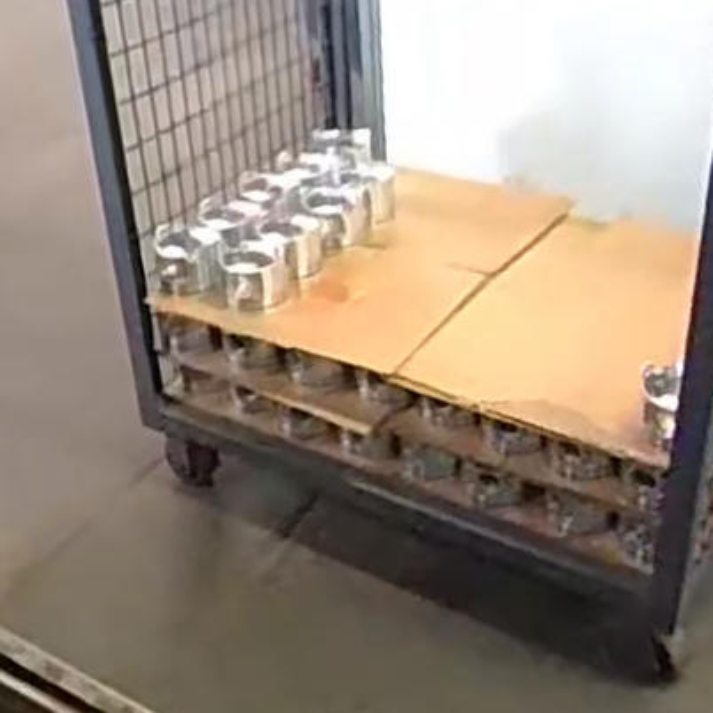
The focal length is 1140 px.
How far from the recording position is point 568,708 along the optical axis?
68.97 inches

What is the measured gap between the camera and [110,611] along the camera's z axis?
7.462ft

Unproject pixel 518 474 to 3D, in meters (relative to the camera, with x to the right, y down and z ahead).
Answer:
(0.249, 0.181, 1.752)

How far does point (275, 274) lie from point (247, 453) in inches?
14.54

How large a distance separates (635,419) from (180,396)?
86.6 centimetres

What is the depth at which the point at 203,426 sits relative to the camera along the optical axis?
207.6cm

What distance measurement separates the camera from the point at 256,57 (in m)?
2.086

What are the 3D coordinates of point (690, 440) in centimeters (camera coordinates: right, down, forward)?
(44.3, 11.2, 151.2)

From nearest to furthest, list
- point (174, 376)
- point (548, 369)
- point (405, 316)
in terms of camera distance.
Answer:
point (548, 369) → point (405, 316) → point (174, 376)

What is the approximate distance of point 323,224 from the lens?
6.609 ft

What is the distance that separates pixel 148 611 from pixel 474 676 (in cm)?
71.3

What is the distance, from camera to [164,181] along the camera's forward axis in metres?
1.949

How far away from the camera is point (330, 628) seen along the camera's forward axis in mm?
2049

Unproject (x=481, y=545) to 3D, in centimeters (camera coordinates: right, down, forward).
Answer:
(20.4, 30.8, 185.7)

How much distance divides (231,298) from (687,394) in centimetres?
77.9

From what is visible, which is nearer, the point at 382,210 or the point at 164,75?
the point at 164,75

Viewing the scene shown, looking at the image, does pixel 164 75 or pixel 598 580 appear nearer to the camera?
pixel 598 580

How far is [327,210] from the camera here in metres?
2.048

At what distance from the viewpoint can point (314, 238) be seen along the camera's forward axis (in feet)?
6.540

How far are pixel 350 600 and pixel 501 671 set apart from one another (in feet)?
1.040

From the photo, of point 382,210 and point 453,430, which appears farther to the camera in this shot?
point 382,210

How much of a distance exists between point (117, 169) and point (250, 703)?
3.293 ft

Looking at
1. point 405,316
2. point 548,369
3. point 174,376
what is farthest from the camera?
point 174,376
